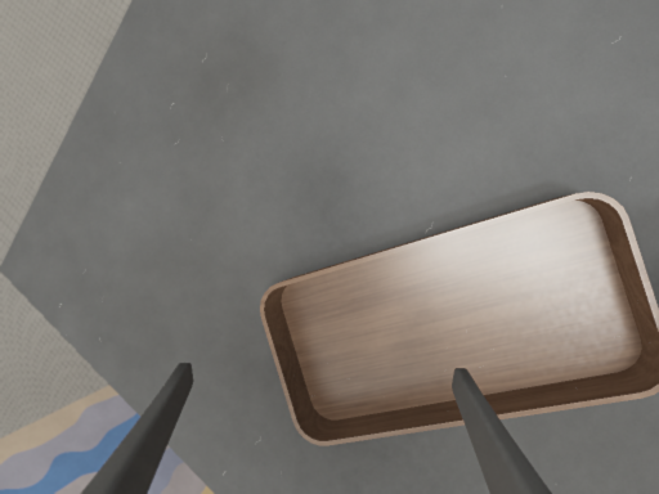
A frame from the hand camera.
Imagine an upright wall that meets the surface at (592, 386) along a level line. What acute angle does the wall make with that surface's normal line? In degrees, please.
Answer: 90
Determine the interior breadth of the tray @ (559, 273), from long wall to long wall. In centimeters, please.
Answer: 8.9
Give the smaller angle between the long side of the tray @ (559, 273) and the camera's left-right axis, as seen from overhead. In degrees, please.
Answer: 18
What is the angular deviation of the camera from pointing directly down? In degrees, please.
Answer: 18
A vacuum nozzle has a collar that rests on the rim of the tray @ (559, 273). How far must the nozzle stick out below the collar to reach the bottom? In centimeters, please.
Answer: 2.4
